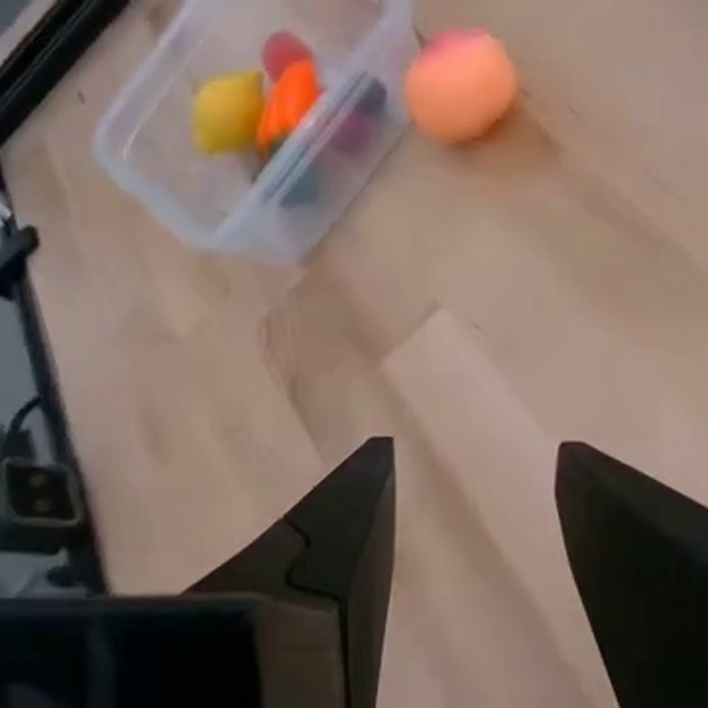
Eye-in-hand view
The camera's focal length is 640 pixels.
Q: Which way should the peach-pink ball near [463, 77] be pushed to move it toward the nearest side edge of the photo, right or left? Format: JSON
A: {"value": "right"}
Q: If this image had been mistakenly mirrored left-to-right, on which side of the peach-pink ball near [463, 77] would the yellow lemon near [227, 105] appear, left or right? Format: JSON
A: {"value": "right"}
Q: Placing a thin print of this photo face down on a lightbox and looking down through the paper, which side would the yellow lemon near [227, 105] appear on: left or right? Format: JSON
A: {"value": "right"}
